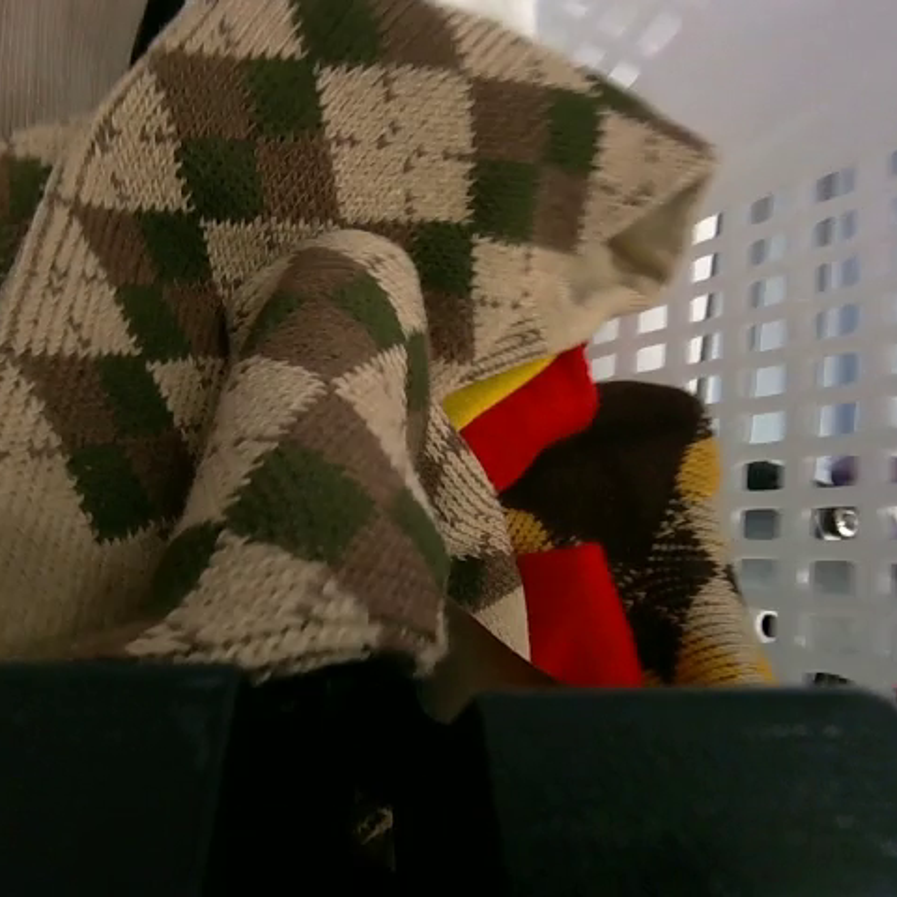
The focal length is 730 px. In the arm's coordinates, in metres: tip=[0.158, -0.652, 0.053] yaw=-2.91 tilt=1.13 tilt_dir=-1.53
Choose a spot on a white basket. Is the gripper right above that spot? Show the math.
White basket: at (821, 337)
Spot straight below the gripper: (367, 543)
Gap right in the picture ≈ 0.082 m
Gap up in the picture ≈ 0.040 m
Picture right, in the arm's axes = (cos(yaw), sin(yaw)) = (cos(-2.91), sin(-2.91)) = (-0.973, -0.230)
Picture up, in the arm's axes = (-sin(yaw), cos(yaw)) = (0.230, -0.973)
Move = gap right · picture right + gap up · picture up = 0.082 · (-0.973, -0.230) + 0.040 · (0.230, -0.973) = (-0.071, -0.058) m
Goal = tip + move = (0.158, -0.652) + (-0.071, -0.058) = (0.087, -0.710) m
Distance to move = √((-0.071)² + (-0.058)²) = 0.092 m
Lined up (within 0.02 m)? 0.092 ≥ 0.02, so no
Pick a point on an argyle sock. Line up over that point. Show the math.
Argyle sock: at (299, 374)
Spot straight below the gripper: (367, 543)
Gap right in the picture ≈ -0.031 m
Gap up in the picture ≈ 0.013 m
Picture right, in the arm's axes = (cos(yaw), sin(yaw)) = (cos(-2.91), sin(-2.91)) = (-0.973, -0.230)
Picture up, in the arm's axes = (-sin(yaw), cos(yaw)) = (0.230, -0.973)
Move = gap right · picture right + gap up · picture up = -0.031 · (-0.973, -0.230) + 0.013 · (0.230, -0.973) = (0.033, -0.006) m
Goal = tip + move = (0.158, -0.652) + (0.033, -0.006) = (0.191, -0.658) m
Distance to move = √(0.033² + (-0.006)²) = 0.034 m
Lined up before moving (within 0.02 m)? 0.034 ≥ 0.02, so no
